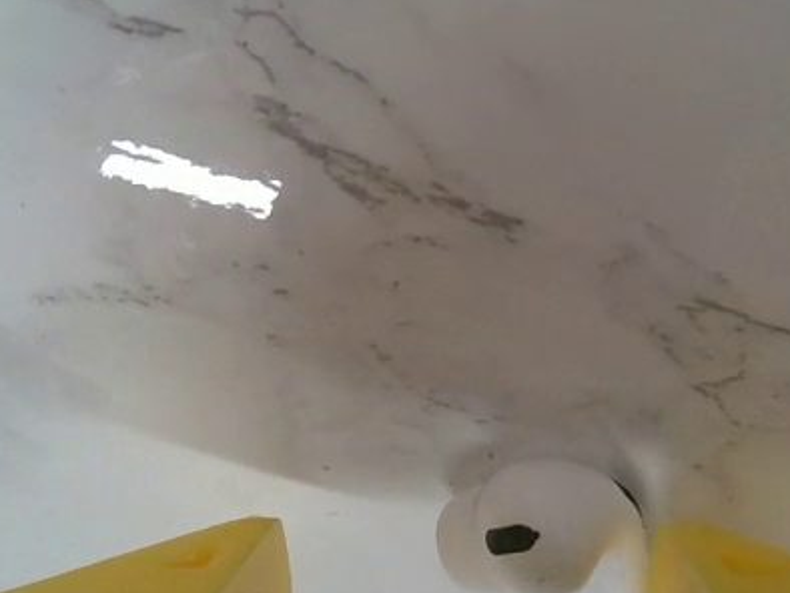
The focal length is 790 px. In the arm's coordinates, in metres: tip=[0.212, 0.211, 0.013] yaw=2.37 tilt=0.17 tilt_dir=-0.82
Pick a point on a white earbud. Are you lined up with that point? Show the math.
White earbud: pixel (530, 533)
Going straight down, the gripper lands at: (470, 549)
Offset right in the picture ≈ 0.007 m
Offset up in the picture ≈ 0.004 m
Picture right, in the arm's axes = (cos(yaw), sin(yaw)) = (cos(2.37), sin(2.37)) = (-0.717, 0.697)
Picture up, in the arm's axes = (-sin(yaw), cos(yaw)) = (-0.697, -0.717)
Move = offset right · picture right + offset up · picture up = 0.007 · (-0.717, 0.697) + 0.004 · (-0.697, -0.717) = (-0.008, 0.002) m
New position = tip + move = (0.212, 0.211) + (-0.008, 0.002) = (0.204, 0.213) m
Length of the move = √((-0.008)² + 0.002²) = 0.008 m
Lined up (within 0.02 m)? 0.008 < 0.02, so yes
